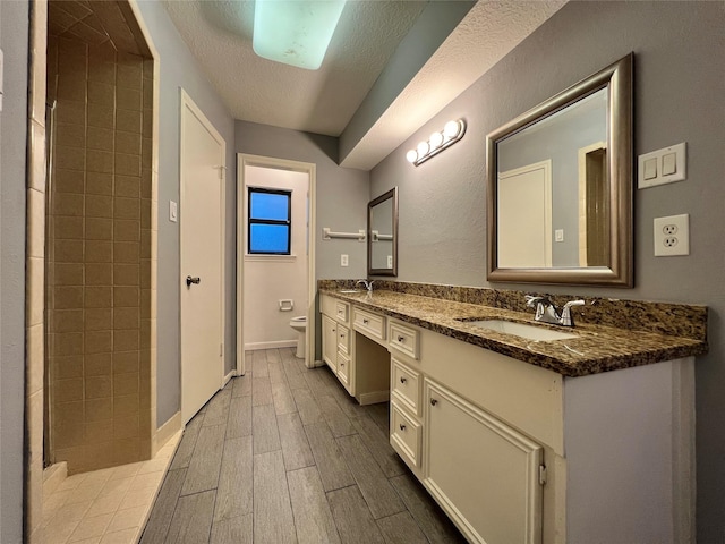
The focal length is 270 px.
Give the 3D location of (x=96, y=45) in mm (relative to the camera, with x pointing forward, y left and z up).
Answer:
(1265, 1223, 1041)

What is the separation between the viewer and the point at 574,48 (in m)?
1.04

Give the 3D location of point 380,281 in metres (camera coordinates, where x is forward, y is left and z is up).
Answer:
(2.64, -0.17, -0.09)

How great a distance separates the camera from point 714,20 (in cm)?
72

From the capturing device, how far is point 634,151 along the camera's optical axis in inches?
34.7

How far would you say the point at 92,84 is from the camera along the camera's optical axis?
126 centimetres

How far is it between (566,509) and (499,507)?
0.23 metres

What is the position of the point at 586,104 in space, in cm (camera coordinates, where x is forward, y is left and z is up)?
(101, -82, 62)

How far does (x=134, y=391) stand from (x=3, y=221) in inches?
43.9

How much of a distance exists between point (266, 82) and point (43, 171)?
1783 mm

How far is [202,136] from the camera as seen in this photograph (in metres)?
1.89

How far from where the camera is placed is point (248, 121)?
2.51 meters

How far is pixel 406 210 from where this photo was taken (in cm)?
223

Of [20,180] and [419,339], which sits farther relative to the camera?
[419,339]

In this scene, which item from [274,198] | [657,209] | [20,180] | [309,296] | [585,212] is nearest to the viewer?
[20,180]

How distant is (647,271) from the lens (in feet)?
2.81

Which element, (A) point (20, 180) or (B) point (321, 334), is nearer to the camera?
(A) point (20, 180)

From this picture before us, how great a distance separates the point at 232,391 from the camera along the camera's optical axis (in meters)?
2.19

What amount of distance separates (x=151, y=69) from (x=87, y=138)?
1.46 ft

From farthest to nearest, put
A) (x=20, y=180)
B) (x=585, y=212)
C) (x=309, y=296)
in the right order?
(x=309, y=296), (x=585, y=212), (x=20, y=180)

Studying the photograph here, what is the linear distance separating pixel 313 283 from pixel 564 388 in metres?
2.26

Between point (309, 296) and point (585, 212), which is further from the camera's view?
point (309, 296)

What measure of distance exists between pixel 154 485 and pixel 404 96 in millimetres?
2346
